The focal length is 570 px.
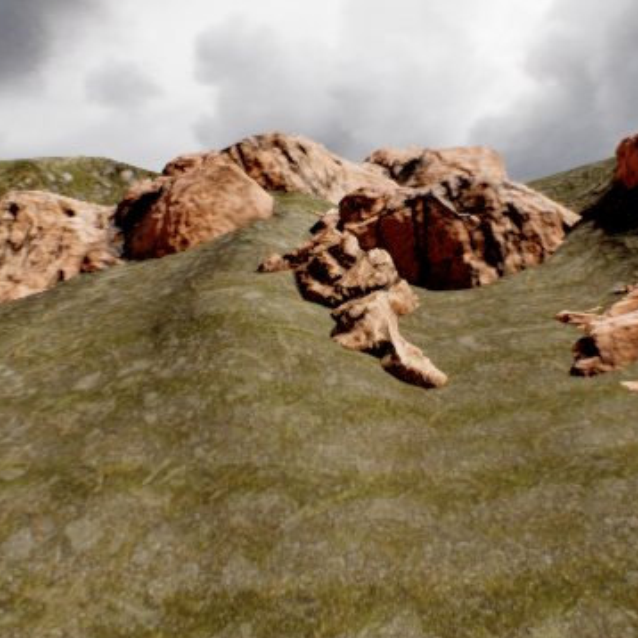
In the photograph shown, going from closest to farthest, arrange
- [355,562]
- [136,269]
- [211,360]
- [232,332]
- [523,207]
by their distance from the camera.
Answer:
[355,562], [211,360], [232,332], [523,207], [136,269]

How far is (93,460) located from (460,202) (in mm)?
20875

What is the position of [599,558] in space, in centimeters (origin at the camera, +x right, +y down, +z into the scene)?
(487, 408, 992)

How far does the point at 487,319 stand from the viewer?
854 inches

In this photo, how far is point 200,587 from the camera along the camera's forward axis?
11.9 metres

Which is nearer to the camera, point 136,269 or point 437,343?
point 437,343

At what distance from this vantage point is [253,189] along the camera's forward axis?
35483mm

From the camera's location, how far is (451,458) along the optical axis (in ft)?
45.8

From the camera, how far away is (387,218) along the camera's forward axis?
2940cm

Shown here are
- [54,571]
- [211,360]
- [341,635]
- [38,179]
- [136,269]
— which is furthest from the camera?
[38,179]

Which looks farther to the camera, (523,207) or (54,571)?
(523,207)

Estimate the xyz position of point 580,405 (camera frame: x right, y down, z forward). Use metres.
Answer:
(6.78, 2.19, 14.49)

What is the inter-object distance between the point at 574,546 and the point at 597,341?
773cm

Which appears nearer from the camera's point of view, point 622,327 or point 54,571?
point 54,571

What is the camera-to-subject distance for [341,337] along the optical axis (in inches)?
788

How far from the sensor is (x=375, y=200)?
103 feet

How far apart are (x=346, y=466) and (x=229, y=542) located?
10.3 feet

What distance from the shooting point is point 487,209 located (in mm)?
27396

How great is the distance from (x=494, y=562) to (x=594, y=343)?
8.32 metres

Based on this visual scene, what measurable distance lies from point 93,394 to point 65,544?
19.8 feet

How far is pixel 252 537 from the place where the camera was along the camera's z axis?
12.7 m

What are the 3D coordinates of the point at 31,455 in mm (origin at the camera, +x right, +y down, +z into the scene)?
(-7568, 3505, 16500)

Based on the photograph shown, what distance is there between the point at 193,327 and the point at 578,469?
13.6 meters
